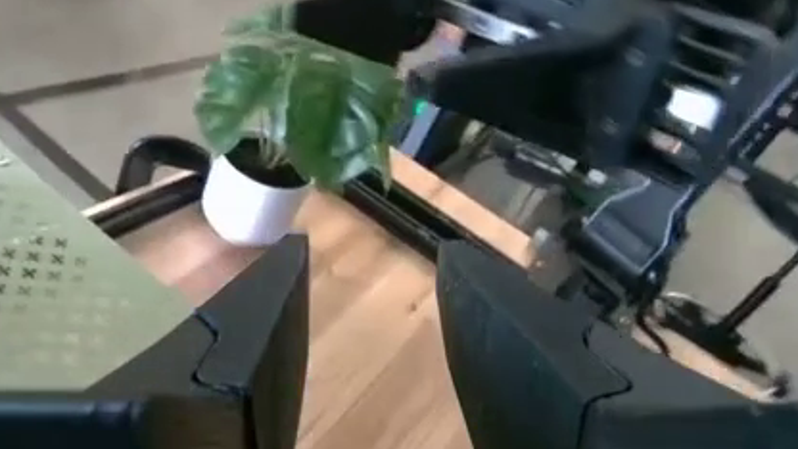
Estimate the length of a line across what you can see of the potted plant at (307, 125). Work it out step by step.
Physical size: about 14.8 cm
Opposite edges: (200, 125), (392, 125)
Apparent size = 392 - 200 = 192 px
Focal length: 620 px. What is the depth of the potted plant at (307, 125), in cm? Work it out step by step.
Depth = focal length * physical size / apparent size = 620 * 14.8 / 192 = 47.8 cm
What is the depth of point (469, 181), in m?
2.454
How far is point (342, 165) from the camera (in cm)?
47.4
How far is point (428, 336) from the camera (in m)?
0.587
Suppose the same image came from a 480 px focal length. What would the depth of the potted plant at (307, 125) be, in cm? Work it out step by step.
Depth = focal length * physical size / apparent size = 480 * 14.8 / 192 = 37.0 cm
